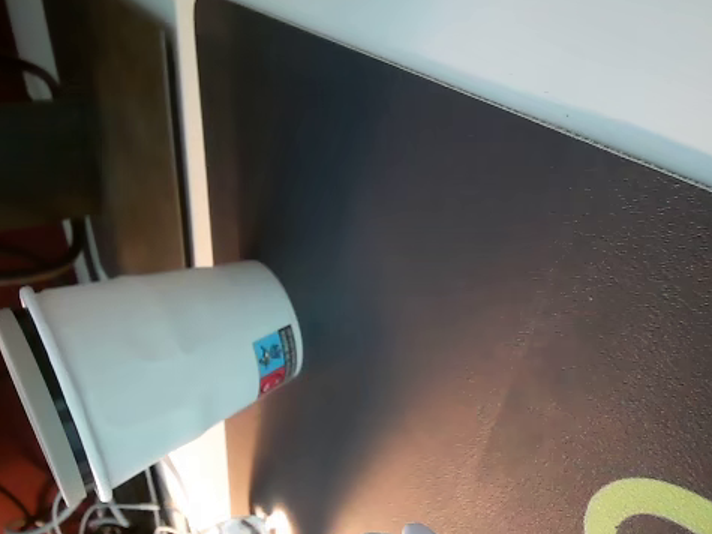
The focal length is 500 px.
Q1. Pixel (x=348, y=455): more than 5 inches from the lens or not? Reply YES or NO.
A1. YES

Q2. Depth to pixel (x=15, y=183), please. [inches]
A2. 11.6 inches

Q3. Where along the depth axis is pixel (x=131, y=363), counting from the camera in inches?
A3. 5.4 inches

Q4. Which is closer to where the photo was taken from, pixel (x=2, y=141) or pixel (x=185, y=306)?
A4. pixel (x=185, y=306)

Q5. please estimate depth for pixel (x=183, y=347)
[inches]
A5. 5.9 inches

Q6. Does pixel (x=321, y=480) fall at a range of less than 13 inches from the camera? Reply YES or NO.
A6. YES

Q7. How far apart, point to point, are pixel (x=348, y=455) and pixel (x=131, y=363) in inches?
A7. 3.6 inches

